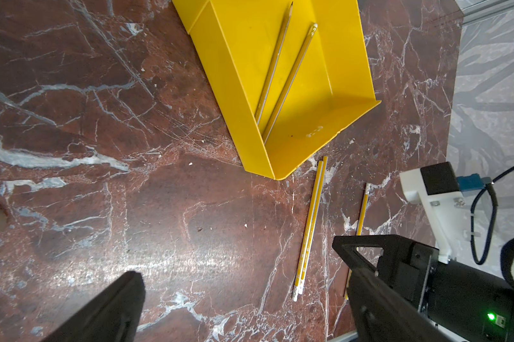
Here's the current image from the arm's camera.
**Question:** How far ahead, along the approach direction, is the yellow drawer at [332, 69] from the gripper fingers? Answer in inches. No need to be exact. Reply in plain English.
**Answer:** It's 10 inches.

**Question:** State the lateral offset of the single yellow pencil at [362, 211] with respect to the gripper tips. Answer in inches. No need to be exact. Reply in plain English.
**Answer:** Roughly 8 inches right.

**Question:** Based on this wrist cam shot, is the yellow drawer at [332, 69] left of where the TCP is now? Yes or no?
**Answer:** No.

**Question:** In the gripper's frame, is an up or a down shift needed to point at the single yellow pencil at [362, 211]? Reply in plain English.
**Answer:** Move the gripper down.

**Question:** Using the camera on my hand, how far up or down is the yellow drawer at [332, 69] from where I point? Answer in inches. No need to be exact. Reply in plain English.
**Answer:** Approximately 2 inches up.

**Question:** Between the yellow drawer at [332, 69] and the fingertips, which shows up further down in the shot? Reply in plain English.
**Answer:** The fingertips are further down in the shot.

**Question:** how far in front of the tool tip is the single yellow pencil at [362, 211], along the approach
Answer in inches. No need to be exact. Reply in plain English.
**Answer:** Approx. 9 inches.

